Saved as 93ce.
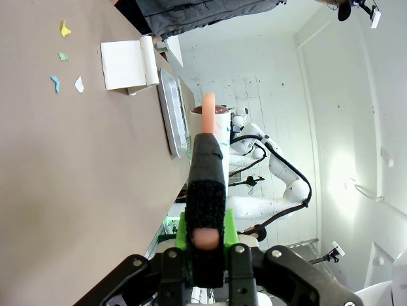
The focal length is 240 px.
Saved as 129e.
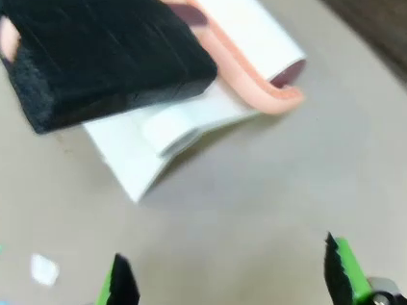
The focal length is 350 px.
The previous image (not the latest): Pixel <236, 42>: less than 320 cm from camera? no
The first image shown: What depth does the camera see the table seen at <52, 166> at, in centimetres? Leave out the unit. 25
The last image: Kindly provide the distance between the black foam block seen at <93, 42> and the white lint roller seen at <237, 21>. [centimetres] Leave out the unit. 11
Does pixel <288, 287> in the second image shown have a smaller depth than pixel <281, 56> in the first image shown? yes
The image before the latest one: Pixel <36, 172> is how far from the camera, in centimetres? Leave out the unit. 22
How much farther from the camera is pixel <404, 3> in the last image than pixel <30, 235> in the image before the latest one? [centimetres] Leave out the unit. 5
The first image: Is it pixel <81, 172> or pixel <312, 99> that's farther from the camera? pixel <312, 99>
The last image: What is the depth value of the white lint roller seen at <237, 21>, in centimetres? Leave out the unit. 19
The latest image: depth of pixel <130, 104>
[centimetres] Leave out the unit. 12
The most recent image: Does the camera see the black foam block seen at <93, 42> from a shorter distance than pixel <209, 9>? yes
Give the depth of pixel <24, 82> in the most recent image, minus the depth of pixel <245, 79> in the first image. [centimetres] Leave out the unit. -423
